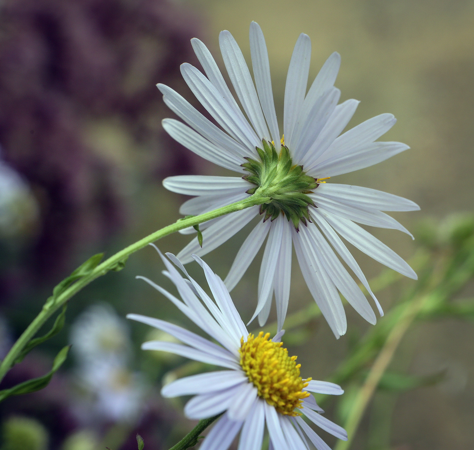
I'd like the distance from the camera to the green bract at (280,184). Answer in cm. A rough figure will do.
7 centimeters
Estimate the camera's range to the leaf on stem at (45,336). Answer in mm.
62 millimeters
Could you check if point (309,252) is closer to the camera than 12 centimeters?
Yes
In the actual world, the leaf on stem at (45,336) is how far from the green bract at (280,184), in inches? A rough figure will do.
1 inch
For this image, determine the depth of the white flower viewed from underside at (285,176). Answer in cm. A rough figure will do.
7 centimeters
